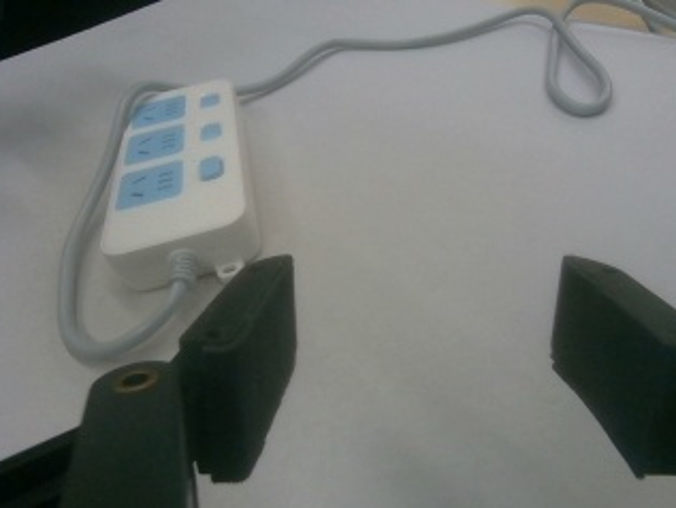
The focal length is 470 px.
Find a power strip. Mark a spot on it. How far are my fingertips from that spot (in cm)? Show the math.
Where the fingertips would meet: at (421, 283), depth ~ 11.2 cm
Power strip: at (180, 208), depth ~ 23.1 cm
Ahead = object depth - fingertip depth = 23.1 - 11.2 = 11.9 cm
Right of the fingertips ~ -11.1 cm
Down from the fingertips ~ -3.0 cm
Straight-line distance = sqrt(ahead**2 + right**2 + down**2) = sqrt(11.9**2 + (-11.1)**2 + (-3.0)**2) = 16.5 cm
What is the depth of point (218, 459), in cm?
7.1
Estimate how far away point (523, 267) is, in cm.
22.2
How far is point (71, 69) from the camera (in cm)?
44.3
